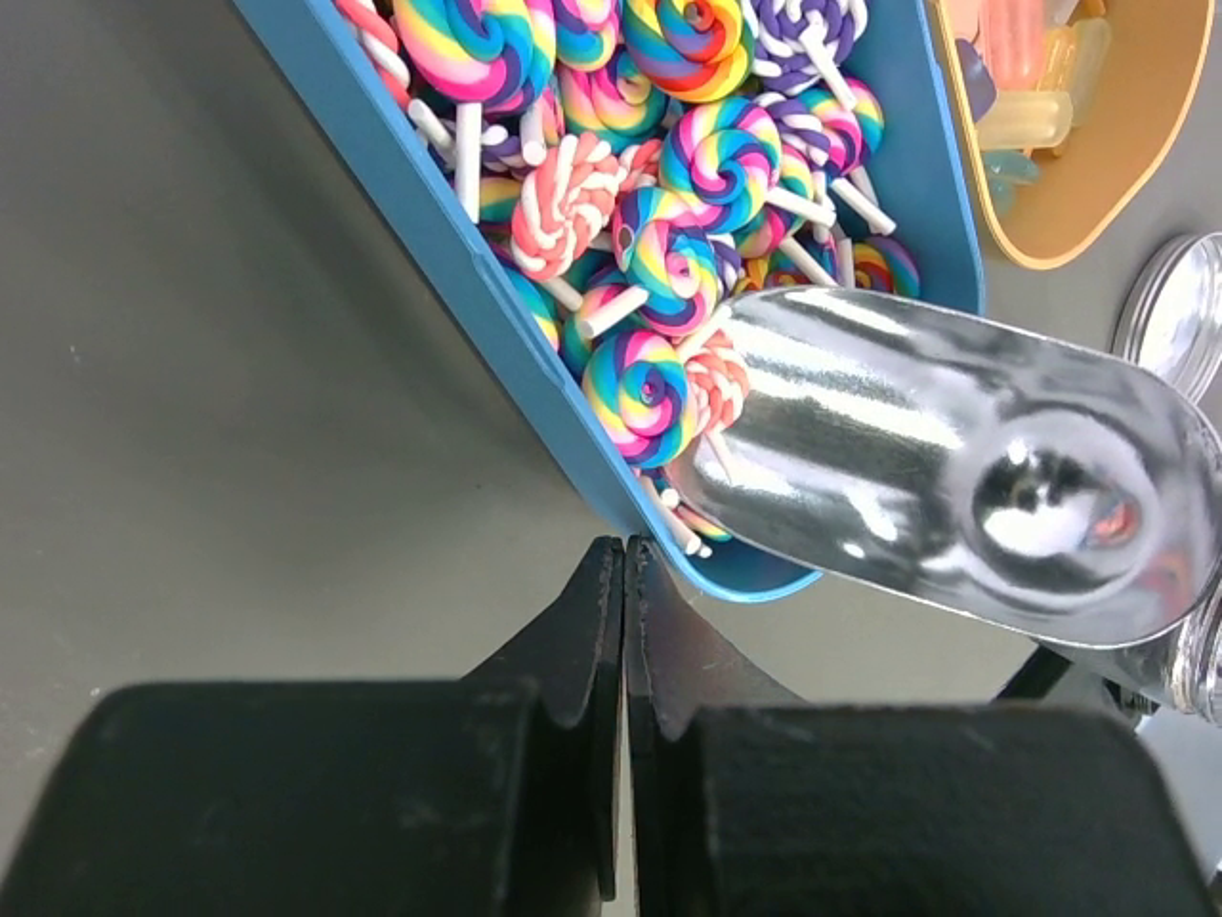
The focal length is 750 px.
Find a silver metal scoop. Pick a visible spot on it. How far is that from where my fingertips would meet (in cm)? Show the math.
Where the fingertips would meet: pixel (625, 556), depth ≈ 14.9 cm
Silver metal scoop: pixel (1003, 476), depth ≈ 14.6 cm
Forward = object depth - fingertip depth = 14.6 - 14.9 = -0.3 cm
Right of the fingertips ≈ 7.4 cm
Down from the fingertips ≈ -1.6 cm
Straight-line distance = √(forward² + right² + down²) = √((-0.3)² + 7.4² + (-1.6)²) = 7.6 cm
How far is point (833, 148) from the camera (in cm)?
15.6
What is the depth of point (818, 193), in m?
0.16
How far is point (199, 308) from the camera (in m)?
0.13
